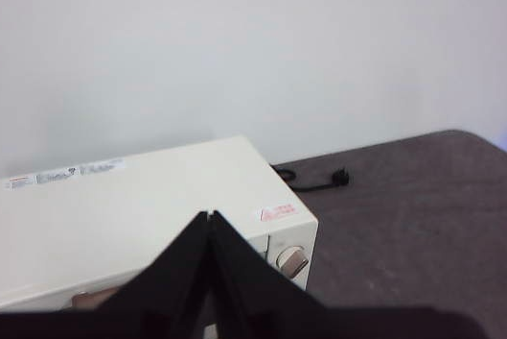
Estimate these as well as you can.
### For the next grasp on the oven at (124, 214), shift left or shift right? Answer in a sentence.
In the photo, the oven at (124, 214) is found to the left of the gripper.

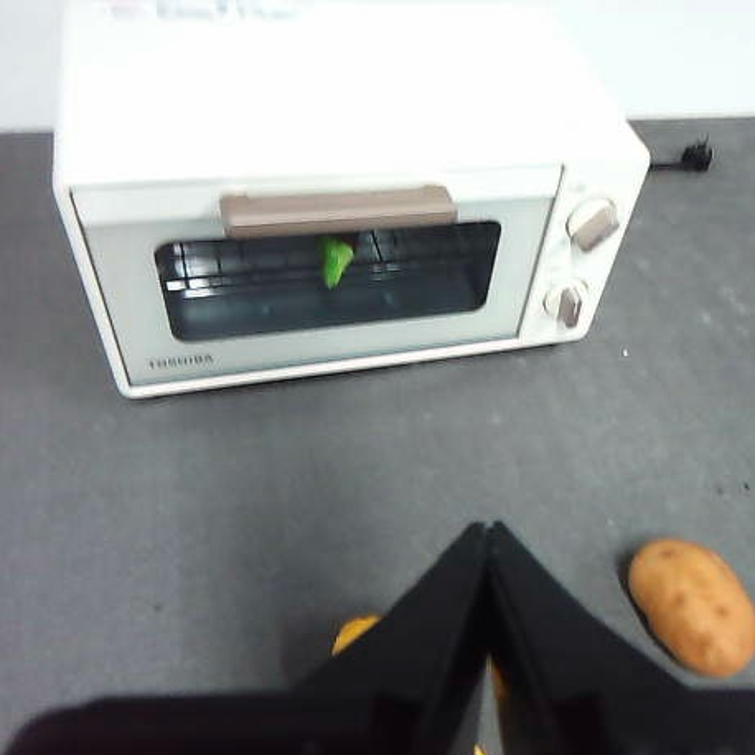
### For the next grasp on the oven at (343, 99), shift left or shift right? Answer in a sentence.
In the photo, the oven is found to the left of the gripper.

